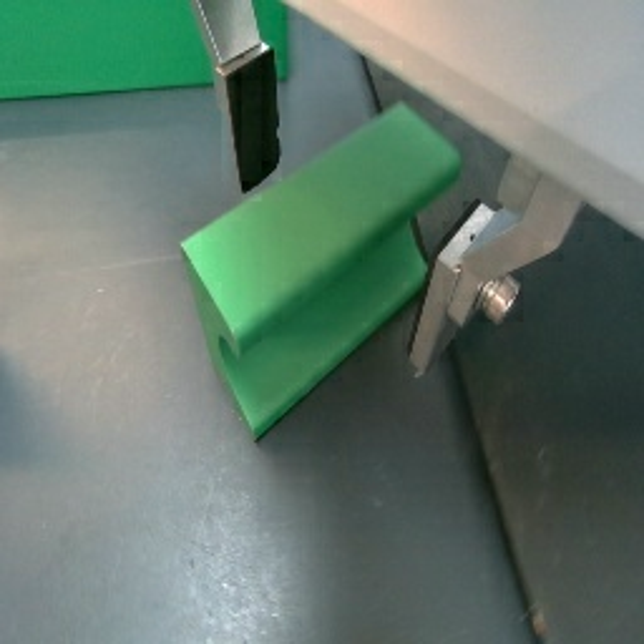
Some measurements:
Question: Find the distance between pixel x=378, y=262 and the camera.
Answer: 174 millimeters

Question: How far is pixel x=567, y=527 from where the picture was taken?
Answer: 126 millimeters

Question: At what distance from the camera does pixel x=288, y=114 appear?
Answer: 253 millimeters

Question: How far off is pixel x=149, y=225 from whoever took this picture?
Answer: 208 millimeters

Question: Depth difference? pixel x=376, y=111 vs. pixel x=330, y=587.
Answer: 120 millimeters

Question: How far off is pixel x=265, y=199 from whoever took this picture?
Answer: 134 millimeters

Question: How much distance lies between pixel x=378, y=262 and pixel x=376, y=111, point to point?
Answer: 118 millimeters

